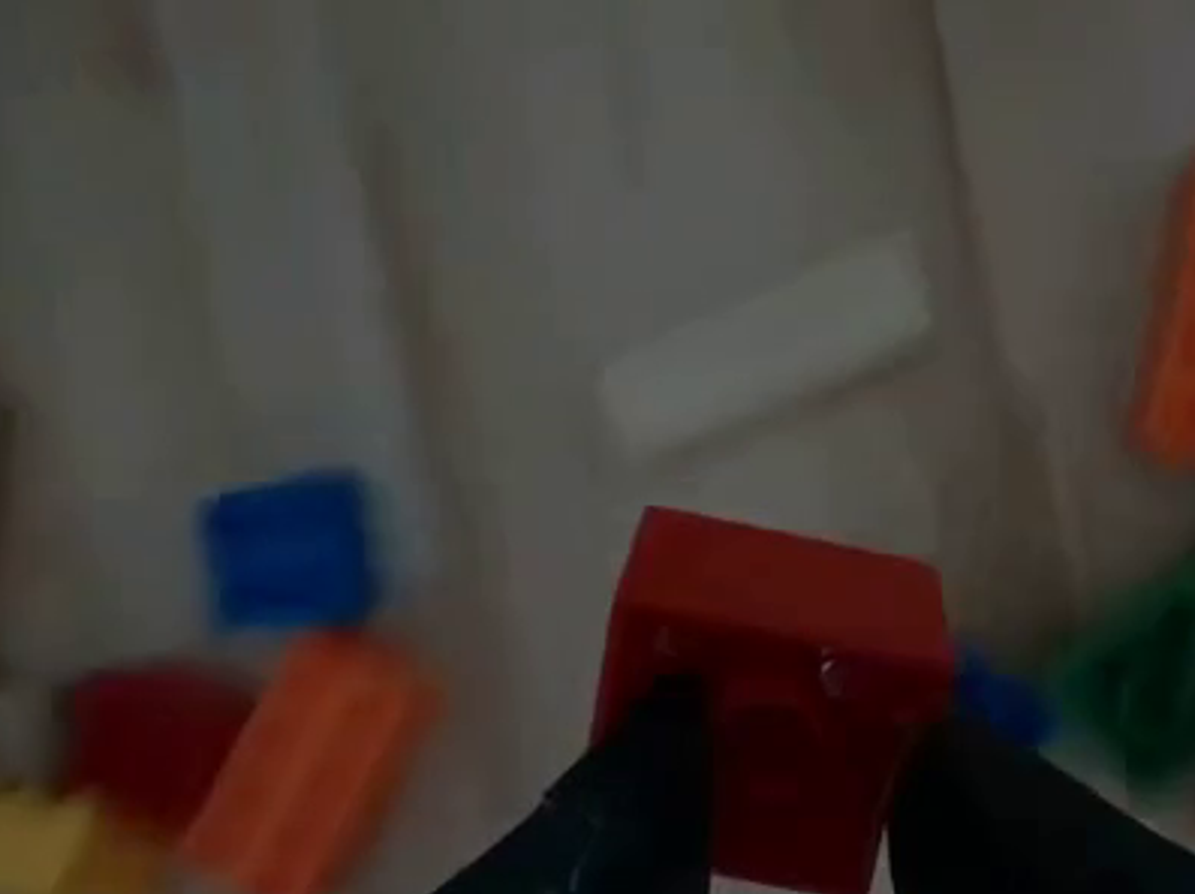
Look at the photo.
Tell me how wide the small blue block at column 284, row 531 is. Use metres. 0.04 metres
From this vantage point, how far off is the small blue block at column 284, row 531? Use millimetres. 221 millimetres
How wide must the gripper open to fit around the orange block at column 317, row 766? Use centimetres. 4 centimetres
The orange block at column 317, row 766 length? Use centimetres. 6 centimetres
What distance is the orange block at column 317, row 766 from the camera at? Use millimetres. 222 millimetres
